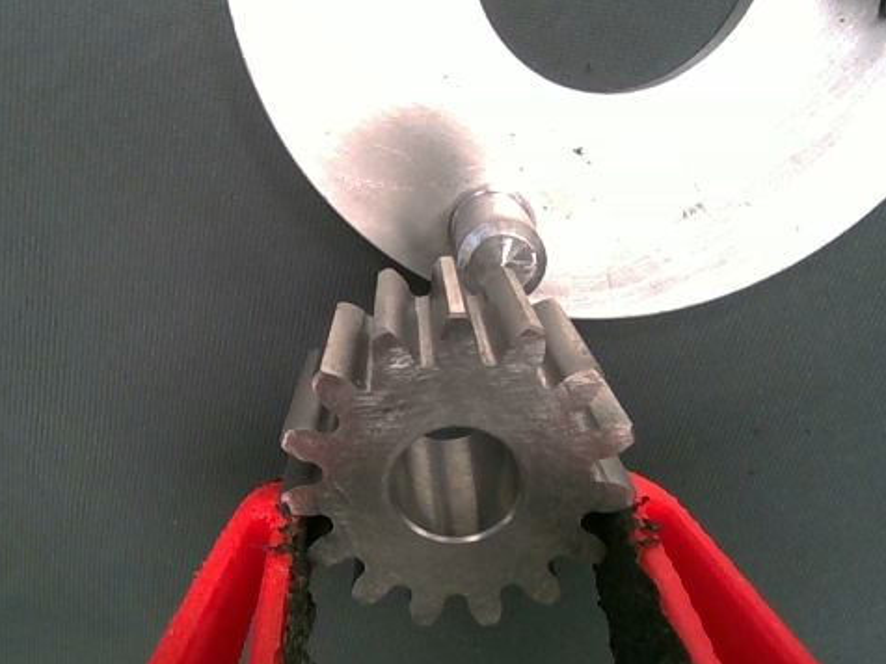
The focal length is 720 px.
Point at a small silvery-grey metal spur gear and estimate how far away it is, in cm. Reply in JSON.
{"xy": [469, 510], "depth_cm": 8.8}
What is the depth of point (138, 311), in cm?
15.7
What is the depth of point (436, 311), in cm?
8.2
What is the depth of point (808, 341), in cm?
15.1
